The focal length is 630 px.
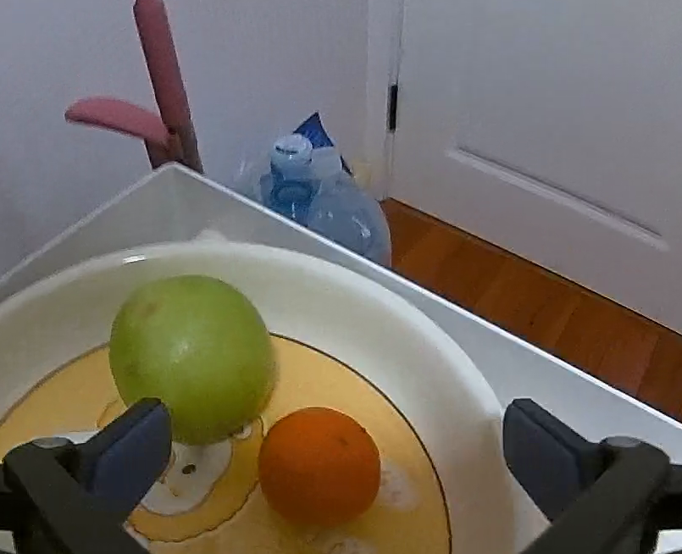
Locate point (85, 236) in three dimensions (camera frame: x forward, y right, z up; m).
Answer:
(0.233, -0.100, 0.015)

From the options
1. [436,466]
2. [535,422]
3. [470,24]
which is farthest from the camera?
[470,24]

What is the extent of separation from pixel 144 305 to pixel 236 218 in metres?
0.07

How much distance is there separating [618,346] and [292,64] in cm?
83.1

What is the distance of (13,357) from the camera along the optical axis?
0.20 meters

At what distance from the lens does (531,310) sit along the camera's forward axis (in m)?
1.25

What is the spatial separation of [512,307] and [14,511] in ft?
4.08

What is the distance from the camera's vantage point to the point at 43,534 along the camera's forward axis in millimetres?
71

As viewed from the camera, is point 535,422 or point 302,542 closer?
point 535,422

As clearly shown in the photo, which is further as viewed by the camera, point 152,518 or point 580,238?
point 580,238

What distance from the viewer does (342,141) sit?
1.31m

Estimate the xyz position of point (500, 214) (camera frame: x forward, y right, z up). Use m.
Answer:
(1.298, 0.336, 0.131)

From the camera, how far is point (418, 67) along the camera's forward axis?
1.19 meters

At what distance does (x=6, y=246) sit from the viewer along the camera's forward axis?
72.8 centimetres

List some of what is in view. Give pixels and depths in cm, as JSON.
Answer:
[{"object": "shallow white box", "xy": [490, 348], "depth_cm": 20.1}, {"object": "small orange", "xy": [318, 459], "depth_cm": 17.1}]

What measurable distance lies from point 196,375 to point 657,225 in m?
1.10

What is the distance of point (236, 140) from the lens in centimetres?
103.0

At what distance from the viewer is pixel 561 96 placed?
104.3 centimetres
